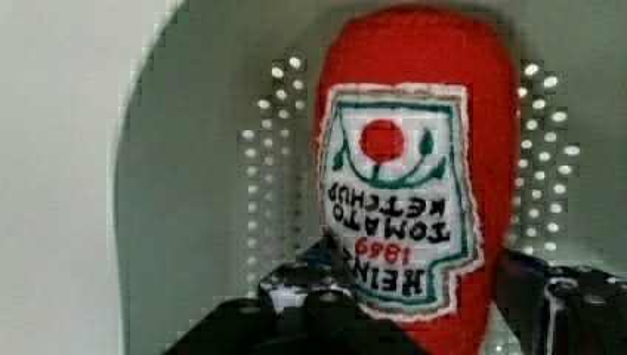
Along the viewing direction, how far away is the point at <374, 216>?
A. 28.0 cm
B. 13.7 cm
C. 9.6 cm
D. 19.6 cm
B.
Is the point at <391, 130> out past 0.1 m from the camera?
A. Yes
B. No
A.
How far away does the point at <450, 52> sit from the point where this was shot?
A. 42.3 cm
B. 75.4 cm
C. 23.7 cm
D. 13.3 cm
D.
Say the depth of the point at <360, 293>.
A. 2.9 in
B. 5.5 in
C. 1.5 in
B.
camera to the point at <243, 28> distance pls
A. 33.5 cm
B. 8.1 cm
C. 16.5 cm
C.
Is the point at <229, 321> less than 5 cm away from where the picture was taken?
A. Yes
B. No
B.
